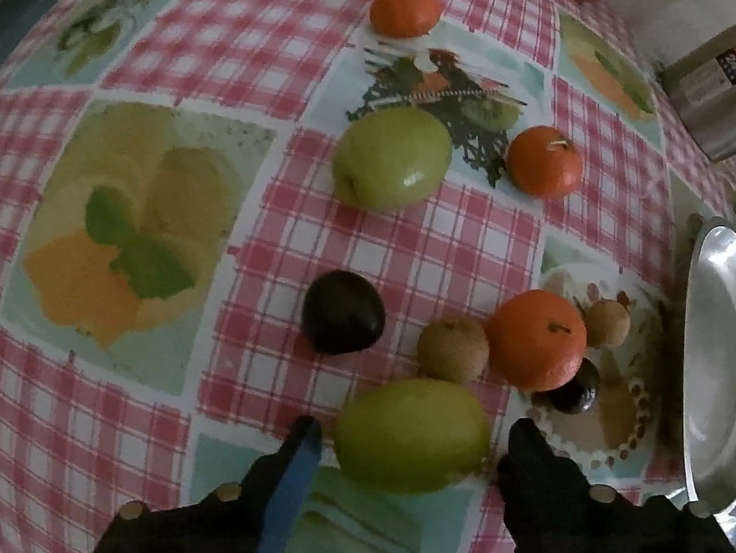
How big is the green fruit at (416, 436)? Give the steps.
Real size ≈ 4.9 cm
Endpoints: (334, 436), (489, 436)
Apparent size = 489 - 334 = 155 px
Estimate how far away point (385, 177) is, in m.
0.109
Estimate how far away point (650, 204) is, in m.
0.198
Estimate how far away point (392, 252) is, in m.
0.138
